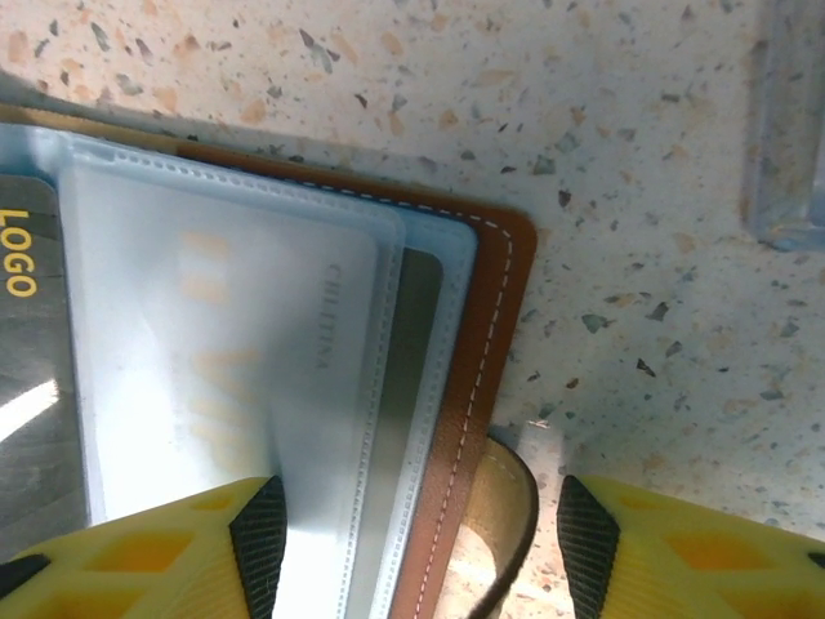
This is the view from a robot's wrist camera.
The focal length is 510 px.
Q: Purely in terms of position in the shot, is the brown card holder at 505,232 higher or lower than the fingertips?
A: The brown card holder at 505,232 is higher in the shot.
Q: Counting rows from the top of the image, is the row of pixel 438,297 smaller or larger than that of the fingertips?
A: The row number is smaller for pixel 438,297.
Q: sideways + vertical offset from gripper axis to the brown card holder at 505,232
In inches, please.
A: Move 0.5 inches to the right and 1.9 inches up.
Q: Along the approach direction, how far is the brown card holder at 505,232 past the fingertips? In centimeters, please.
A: Close to 0.8 centimeters.
